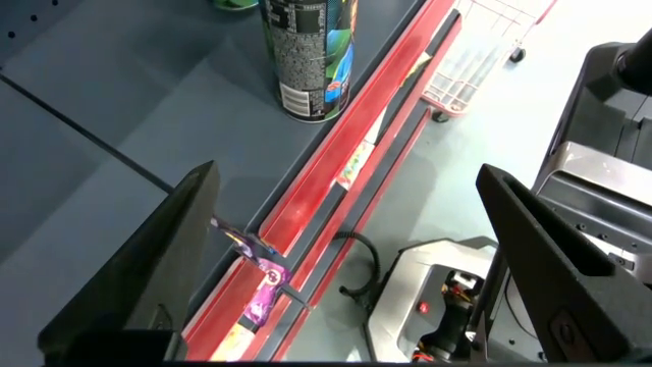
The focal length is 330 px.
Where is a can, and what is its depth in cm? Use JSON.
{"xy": [309, 25], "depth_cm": 20.8}
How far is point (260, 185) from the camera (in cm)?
26.7
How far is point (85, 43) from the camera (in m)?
0.319
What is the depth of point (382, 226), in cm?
119.7
